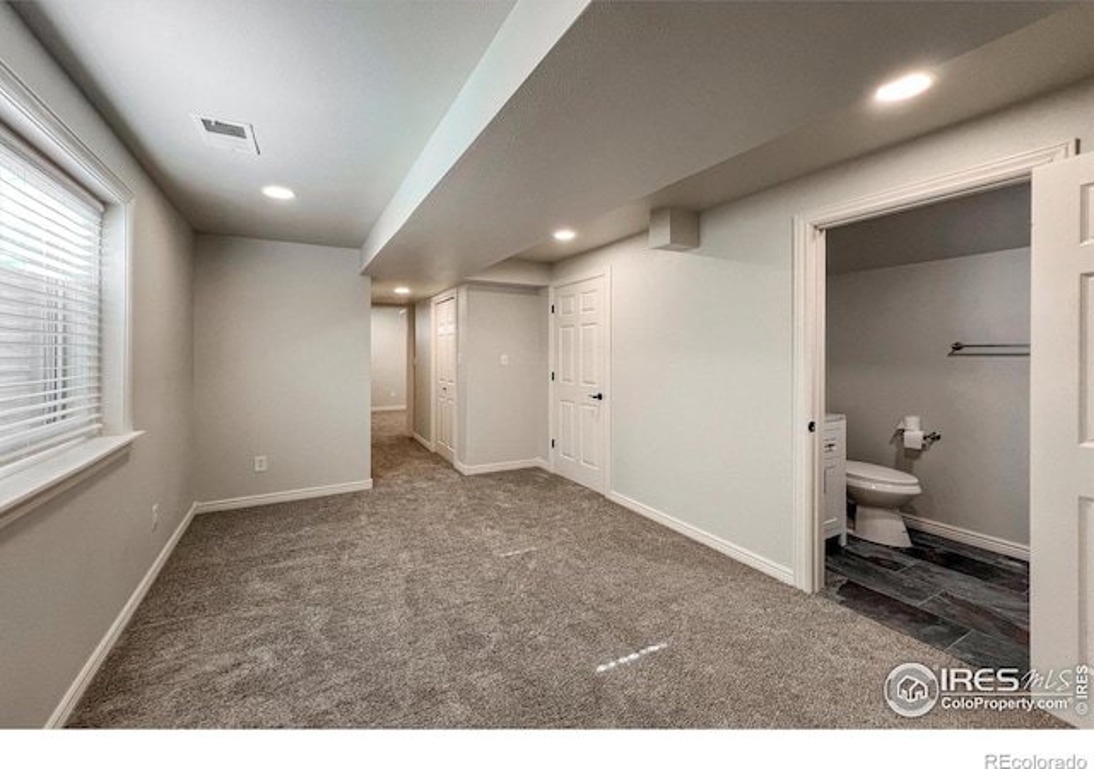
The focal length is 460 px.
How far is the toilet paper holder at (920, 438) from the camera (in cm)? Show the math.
Edge pixels: (893, 436), (941, 440)
True size ≈ 34.8 cm
Size in pixels = √((941 − 893)² + (440 − 436)²) = 48 px
Depth = focal length × true size ÷ size in pixels = 460 × 34.8 ÷ 48 = 333.5 cm
